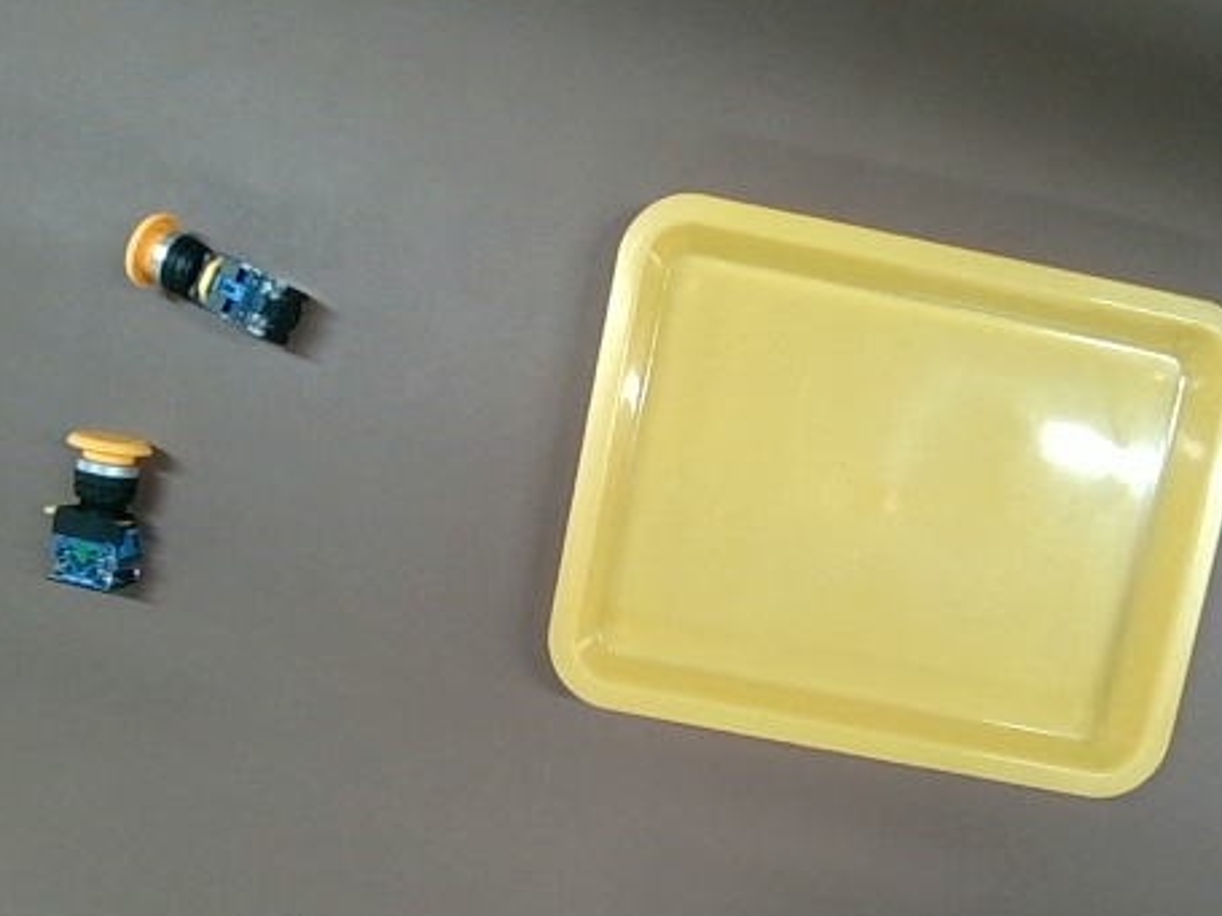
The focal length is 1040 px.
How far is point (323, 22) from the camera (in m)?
0.530
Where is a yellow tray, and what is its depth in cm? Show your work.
Location: (597, 560)
Edge pixels: (583, 438), (1213, 563)
Apparent size = √((1213 - 583)² + (563 - 438)²) = 642 px
Real size ≈ 33.3 cm
Depth = focal length · real size / apparent size = 1040 · 33.3 / 642 = 53.9 cm
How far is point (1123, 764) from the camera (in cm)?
55.0
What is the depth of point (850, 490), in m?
0.557
